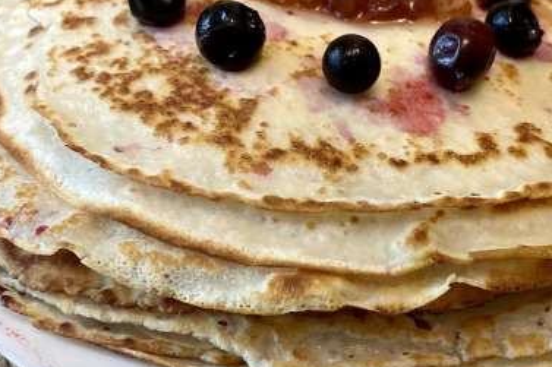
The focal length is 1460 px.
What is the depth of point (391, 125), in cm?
38.5
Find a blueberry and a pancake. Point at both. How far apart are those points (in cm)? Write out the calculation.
Blueberry: pixel (460, 53), depth ≈ 38.9 cm
Pancake: pixel (374, 126), depth ≈ 38.3 cm
Gap in the image plane ≈ 3.0 cm
Depth gap = 38.9 - 38.3 = 0.6 cm
Straight-line distance = √(gap in the image plane² + depth gap²) = √(3.0² + 0.6²) = 3.1 cm
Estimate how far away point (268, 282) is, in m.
0.354
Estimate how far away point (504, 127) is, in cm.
38.9
